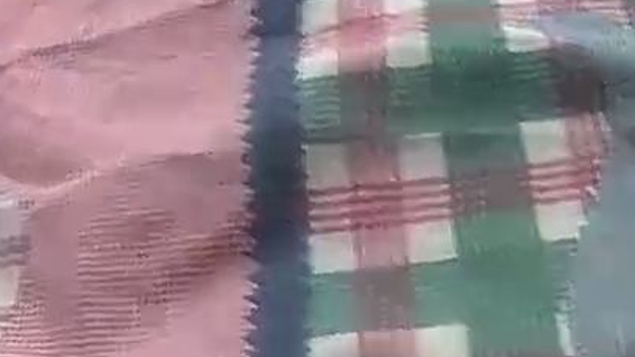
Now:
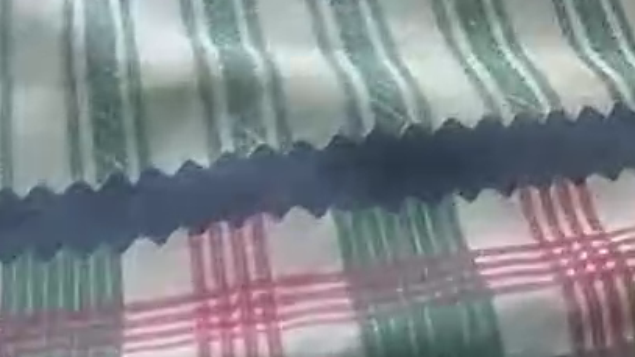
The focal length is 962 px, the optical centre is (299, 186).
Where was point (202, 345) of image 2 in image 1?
out of view
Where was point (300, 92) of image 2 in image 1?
out of view
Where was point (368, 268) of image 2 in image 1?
out of view
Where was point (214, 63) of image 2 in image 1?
out of view
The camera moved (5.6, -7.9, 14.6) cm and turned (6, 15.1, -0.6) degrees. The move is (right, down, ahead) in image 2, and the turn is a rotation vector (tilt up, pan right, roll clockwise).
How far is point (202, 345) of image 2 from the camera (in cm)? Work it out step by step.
Same point in image 1: out of view, so can't triangulate
Depth by eye ≈ 13.0 cm
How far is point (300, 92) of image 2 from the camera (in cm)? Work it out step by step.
Same point in image 1: out of view, so can't triangulate
Depth by eye ≈ 15.6 cm
